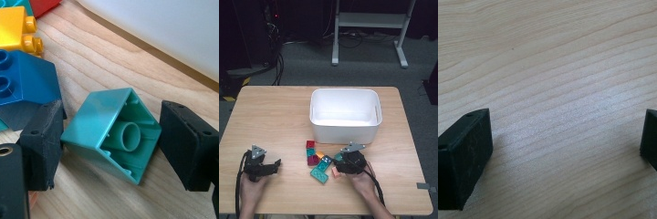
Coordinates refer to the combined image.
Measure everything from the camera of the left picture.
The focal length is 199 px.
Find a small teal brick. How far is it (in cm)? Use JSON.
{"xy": [98, 123], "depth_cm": 7.8}
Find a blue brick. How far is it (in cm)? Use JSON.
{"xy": [23, 82], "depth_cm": 9.3}
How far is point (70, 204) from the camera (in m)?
0.094
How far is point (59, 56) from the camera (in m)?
0.137
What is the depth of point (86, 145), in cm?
7.3
